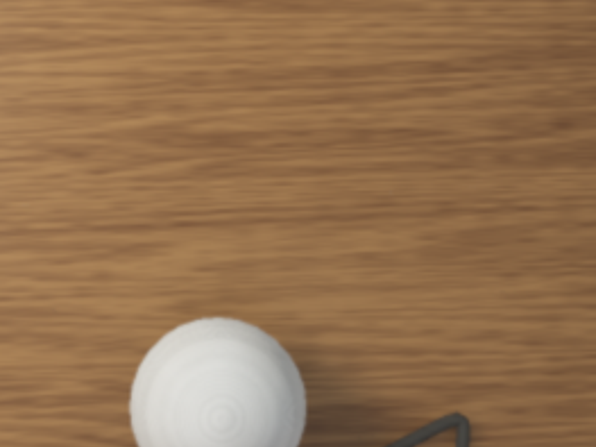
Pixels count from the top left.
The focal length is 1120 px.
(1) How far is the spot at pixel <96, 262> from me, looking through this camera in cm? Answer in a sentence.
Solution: It's 45.5 cm away.
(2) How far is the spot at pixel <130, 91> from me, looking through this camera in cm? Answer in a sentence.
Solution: It's 45.9 cm away.
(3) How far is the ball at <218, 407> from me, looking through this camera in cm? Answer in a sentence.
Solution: It's 39.3 cm away.
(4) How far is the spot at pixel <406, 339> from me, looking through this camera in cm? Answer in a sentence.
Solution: It's 46.9 cm away.
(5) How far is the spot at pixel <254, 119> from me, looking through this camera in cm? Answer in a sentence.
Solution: It's 46.4 cm away.
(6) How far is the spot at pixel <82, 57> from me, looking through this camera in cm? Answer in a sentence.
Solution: It's 45.7 cm away.
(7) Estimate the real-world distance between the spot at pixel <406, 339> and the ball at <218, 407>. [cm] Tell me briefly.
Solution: Just about 10.6 cm.
